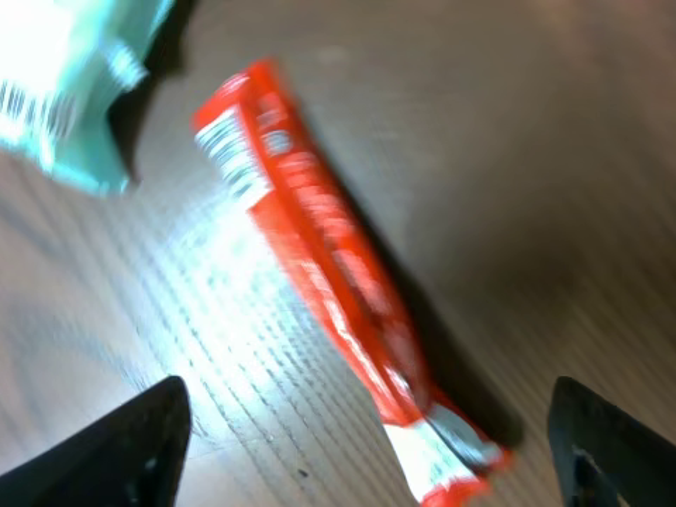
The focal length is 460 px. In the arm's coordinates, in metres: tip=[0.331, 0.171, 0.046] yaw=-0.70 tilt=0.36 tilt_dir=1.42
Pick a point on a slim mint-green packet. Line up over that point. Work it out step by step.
Slim mint-green packet: at (28, 62)
Where the gripper would land: (394, 345)
Offset right in the picture ≈ -0.108 m
Offset up in the picture ≈ 0.085 m
Picture right, in the arm's axes = (cos(yaw), sin(yaw)) = (cos(-0.70), sin(-0.70)) = (0.765, -0.644)
Picture up, in the arm's axes = (-sin(yaw), cos(yaw)) = (0.644, 0.765)
Move = offset right · picture right + offset up · picture up = -0.108 · (0.765, -0.644) + 0.085 · (0.644, 0.765) = (-0.028, 0.135) m
Goal = tip + move = (0.331, 0.171) + (-0.028, 0.135) = (0.303, 0.306) m
Length of the move = √((-0.028)² + 0.135²) = 0.138 m
Lined up already (within 0.02 m)? 0.138 ≥ 0.02, so no
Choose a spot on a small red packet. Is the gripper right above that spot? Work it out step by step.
Small red packet: at (251, 138)
Where the gripper would land: (394, 345)
Offset right in the picture ≈ -0.047 m
Offset up in the picture ≈ 0.064 m
Picture right, in the arm's axes = (cos(yaw), sin(yaw)) = (cos(-0.70), sin(-0.70)) = (0.765, -0.644)
Picture up, in the arm's axes = (-sin(yaw), cos(yaw)) = (0.644, 0.765)
Move = offset right · picture right + offset up · picture up = -0.047 · (0.765, -0.644) + 0.064 · (0.644, 0.765) = (0.005, 0.079) m
Goal = tip + move = (0.331, 0.171) + (0.005, 0.079) = (0.336, 0.250) m
Length of the move = √(0.005² + 0.079²) = 0.079 m
Lined up (within 0.02 m)? 0.079 ≥ 0.02, so no
